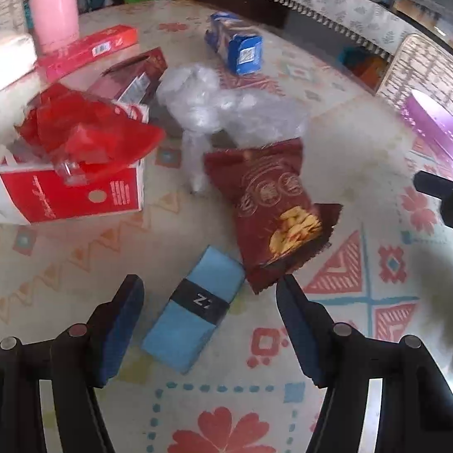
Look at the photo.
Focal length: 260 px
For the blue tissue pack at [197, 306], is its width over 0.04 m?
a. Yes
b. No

b

